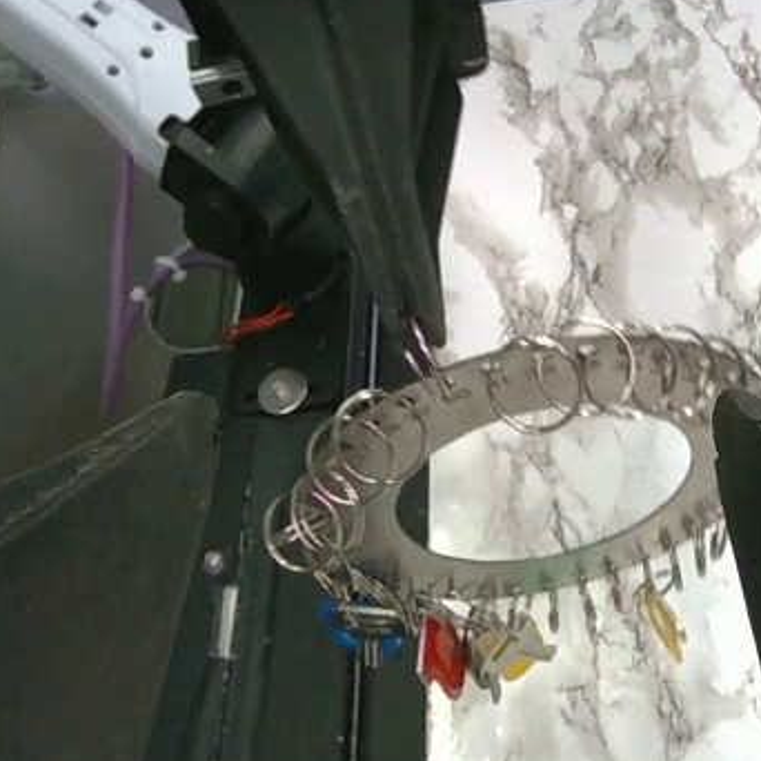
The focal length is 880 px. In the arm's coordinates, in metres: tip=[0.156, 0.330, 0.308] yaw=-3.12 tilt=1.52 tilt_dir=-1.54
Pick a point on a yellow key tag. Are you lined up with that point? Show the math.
Yellow key tag: pixel (664, 624)
Where the gripper would land if it went straight down: (579, 739)
Offset right in the image ≈ 0.043 m
Offset up in the image ≈ 0.046 m
Image right, in the arm's axes = (cos(yaw), sin(yaw)) = (cos(-3.12), sin(-3.12)) = (-1.000, -0.022)
Image up, in the arm's axes = (-sin(yaw), cos(yaw)) = (0.022, -1.000)
Move = offset right × image right + offset up × image up = 0.043 × (-1.000, -0.022) + 0.046 × (0.022, -1.000) = (-0.042, -0.047) m
Target = tip + move = (0.156, 0.330) + (-0.042, -0.047) = (0.114, 0.283) m
Distance to move = √((-0.042)² + (-0.047)²) = 0.063 m
Lined up (within 0.02 m)? 0.063 ≥ 0.02, so no
